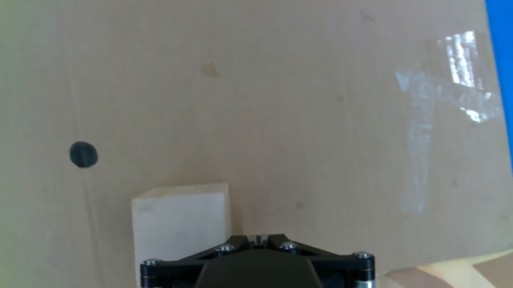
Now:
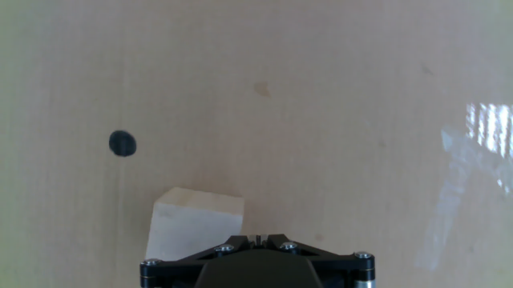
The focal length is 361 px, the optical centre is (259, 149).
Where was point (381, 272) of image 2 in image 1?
hidden
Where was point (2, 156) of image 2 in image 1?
out of view
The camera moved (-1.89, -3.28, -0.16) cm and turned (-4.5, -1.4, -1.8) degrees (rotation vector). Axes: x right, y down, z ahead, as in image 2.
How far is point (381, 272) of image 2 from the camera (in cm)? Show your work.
In image 1: hidden, so can't triangulate
Depth by eye ≈ 30.2 cm
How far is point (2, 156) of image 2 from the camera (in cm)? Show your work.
In image 1: out of view, so can't triangulate
Depth by eye ≈ 28.6 cm
